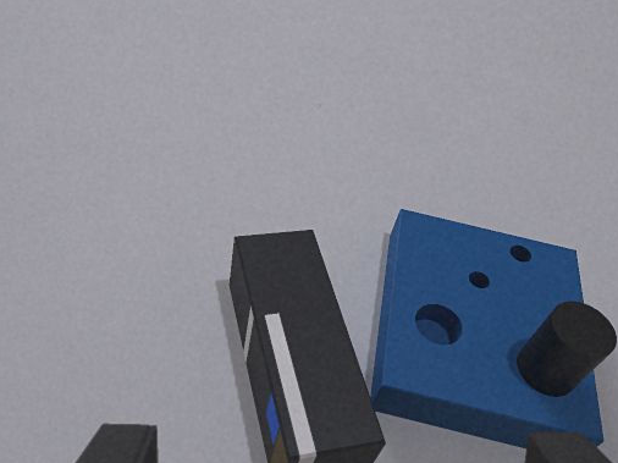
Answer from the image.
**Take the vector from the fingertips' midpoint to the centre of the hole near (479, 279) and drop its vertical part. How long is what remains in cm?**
12.5

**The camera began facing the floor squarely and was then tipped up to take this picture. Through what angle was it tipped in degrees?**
43

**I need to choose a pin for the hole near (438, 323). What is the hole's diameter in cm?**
1.7

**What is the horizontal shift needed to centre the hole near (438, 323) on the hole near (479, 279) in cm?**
2.8

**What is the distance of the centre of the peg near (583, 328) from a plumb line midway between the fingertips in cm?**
11.1

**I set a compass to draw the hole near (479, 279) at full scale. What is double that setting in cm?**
0.8

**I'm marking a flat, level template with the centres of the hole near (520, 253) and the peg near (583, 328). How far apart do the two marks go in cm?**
5.0

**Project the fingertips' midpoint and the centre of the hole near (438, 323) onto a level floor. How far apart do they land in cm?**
9.7

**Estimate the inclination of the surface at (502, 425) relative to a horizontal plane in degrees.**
90

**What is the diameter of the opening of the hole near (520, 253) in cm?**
0.8

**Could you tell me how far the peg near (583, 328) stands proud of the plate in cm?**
2.5

